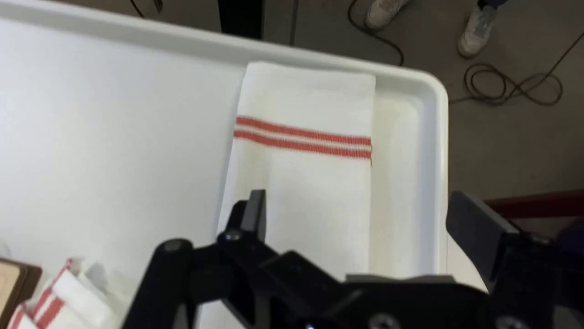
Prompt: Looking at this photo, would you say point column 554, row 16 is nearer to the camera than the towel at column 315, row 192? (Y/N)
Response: N

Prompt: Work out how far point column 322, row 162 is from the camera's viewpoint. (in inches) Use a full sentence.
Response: The z-distance from the camera to point column 322, row 162 is 13.2 inches.

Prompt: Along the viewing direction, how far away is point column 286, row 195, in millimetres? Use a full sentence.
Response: The camera sees point column 286, row 195 at a depth of 323 millimetres.

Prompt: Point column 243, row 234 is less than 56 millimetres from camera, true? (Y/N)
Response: N

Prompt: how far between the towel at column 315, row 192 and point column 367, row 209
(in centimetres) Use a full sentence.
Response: Taking depth into account, the towel at column 315, row 192 and point column 367, row 209 are 5.2 centimetres apart.

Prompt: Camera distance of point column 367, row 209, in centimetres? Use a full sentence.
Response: Point column 367, row 209 lies at roughly 32.2 centimetres from the camera.

